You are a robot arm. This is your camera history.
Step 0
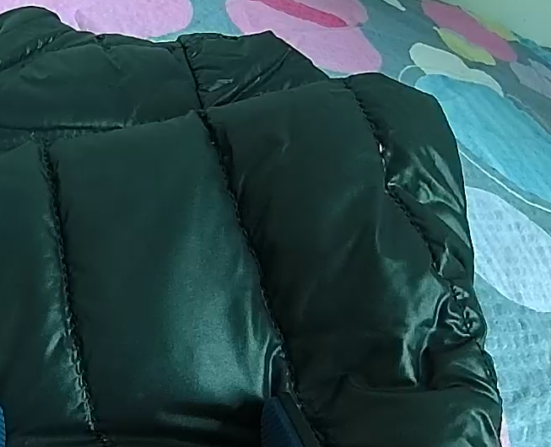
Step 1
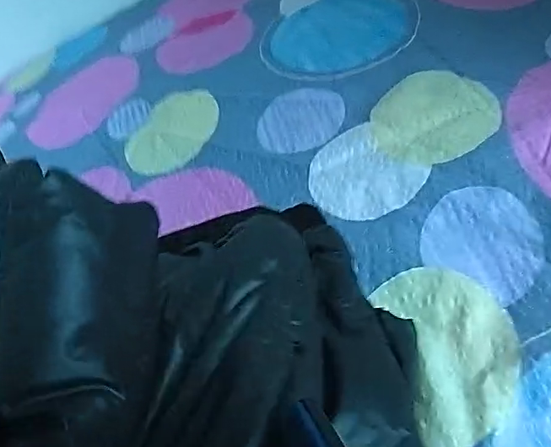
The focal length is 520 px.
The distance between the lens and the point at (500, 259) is 11in.
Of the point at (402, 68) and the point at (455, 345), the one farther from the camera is the point at (402, 68).
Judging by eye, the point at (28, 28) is 28in from the camera.
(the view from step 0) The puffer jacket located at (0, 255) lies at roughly 4in from the camera.
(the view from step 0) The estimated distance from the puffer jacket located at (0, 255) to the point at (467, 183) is 9in.
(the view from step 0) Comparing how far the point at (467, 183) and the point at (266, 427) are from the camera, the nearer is the point at (266, 427).
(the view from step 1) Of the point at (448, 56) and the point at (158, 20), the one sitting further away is the point at (158, 20).
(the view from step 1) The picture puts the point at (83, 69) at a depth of 25in.
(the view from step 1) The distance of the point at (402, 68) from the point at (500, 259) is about 8in.
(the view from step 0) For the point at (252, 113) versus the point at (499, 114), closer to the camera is the point at (252, 113).
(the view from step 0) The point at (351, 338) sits 5in from the camera.
